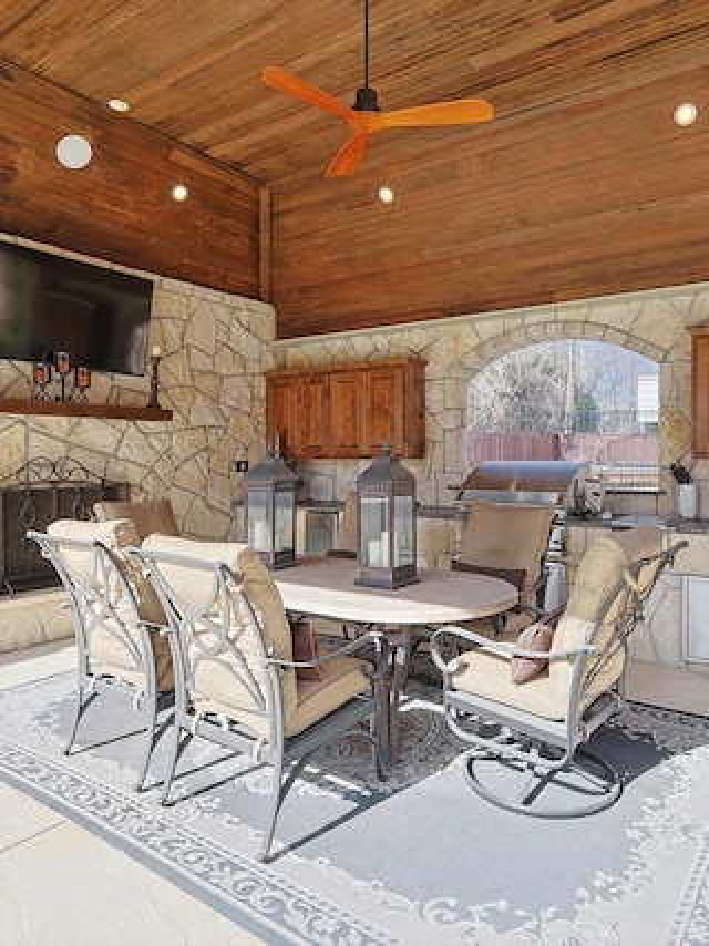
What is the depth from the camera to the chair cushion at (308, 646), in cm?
258.0
